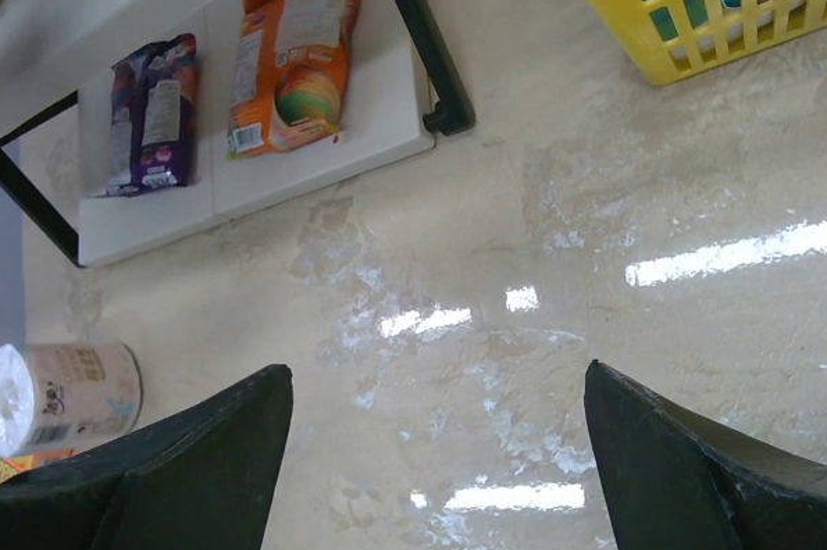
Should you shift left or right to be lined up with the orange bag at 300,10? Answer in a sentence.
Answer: In this image, the orange bag at 300,10 sits on the gripper's left.
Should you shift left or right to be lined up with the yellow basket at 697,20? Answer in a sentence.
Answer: In this image, the yellow basket at 697,20 sits on the gripper's right.
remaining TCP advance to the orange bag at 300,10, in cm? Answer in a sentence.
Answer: Looking down the gripper's axis, the fingertips are behind the orange bag at 300,10 by 37.3 cm.
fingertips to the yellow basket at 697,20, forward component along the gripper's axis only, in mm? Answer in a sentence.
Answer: Counting only the direction the gripper points, the yellow basket at 697,20 is ahead of the jaw tips by 197 mm.
